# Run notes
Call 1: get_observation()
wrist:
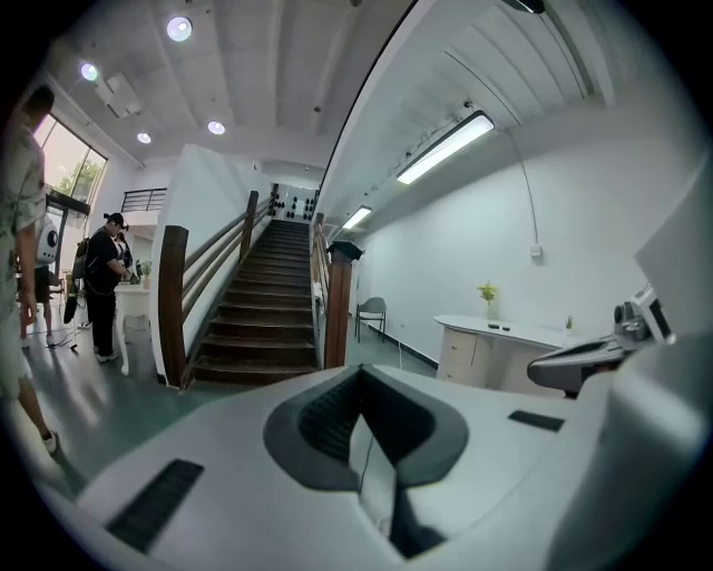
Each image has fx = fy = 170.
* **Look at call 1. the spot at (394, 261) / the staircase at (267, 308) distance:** 7 ft
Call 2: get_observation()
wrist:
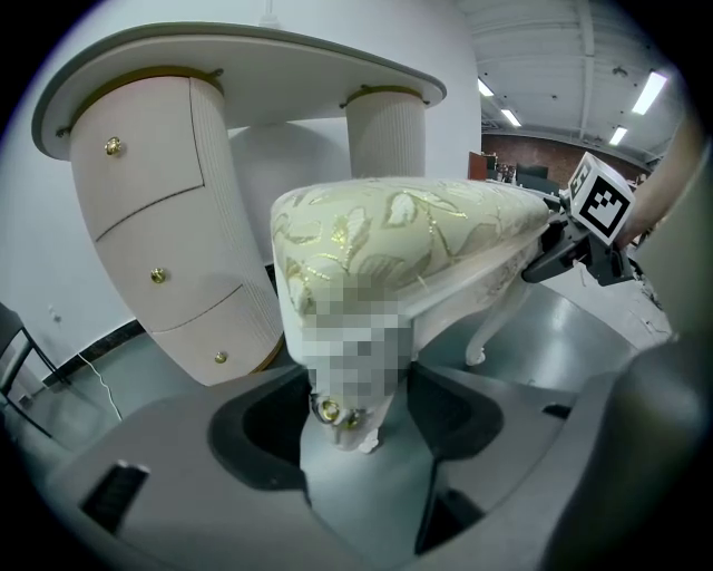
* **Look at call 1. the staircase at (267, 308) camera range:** 6 ft
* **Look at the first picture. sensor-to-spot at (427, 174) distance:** 7 ft
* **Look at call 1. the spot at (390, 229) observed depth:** 10 ft
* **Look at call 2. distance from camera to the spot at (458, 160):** 4 ft
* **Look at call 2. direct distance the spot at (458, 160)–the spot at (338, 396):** 6 ft
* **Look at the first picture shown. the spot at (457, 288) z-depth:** 5 ft
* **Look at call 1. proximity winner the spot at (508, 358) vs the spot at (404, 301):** The spot at (508, 358)
